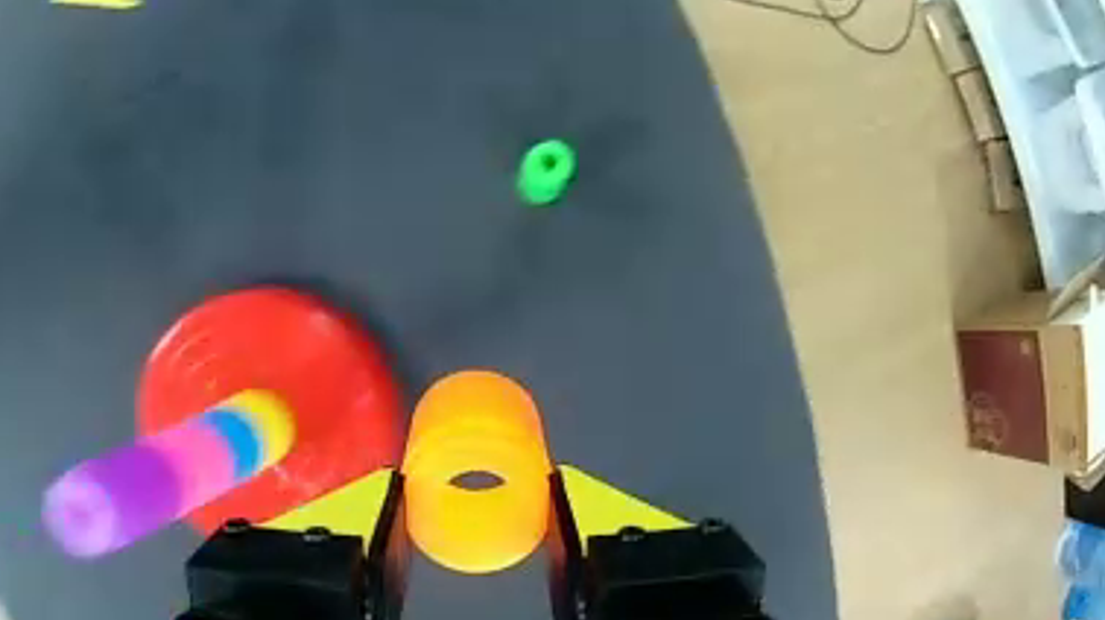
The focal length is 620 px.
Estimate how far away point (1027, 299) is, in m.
1.05
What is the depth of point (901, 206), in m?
1.16
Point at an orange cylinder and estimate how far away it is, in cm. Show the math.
Position in the image: (477, 463)
Edge pixels: (404, 472), (548, 472)
Apparent size = 548 - 404 = 144 px
Physical size ~ 2.7 cm
Distance from the camera = focal length * physical size / apparent size = 620 * 2.7 / 144 = 11.6 cm
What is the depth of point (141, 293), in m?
0.37
